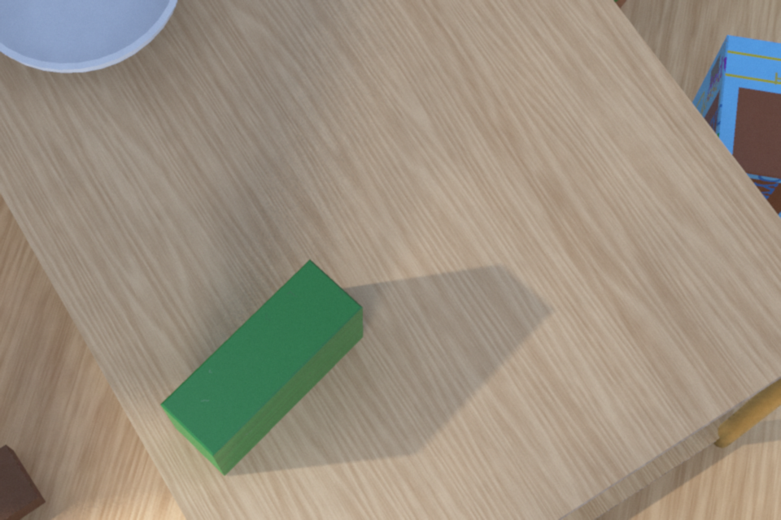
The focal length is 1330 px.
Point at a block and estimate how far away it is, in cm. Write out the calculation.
Location: (266, 367)
Edges: (190, 442), (343, 289)
Span in the image = sqrt((343 - 190)^2 + (442 - 289)^2) = 216 px
Actual span: about 8.1 cm
Depth = focal length * actual span / span in the image = 1330 * 8.1 / 216 = 49.9 cm
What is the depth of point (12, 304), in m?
0.79
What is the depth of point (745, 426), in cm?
71.6
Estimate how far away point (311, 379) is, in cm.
52.5
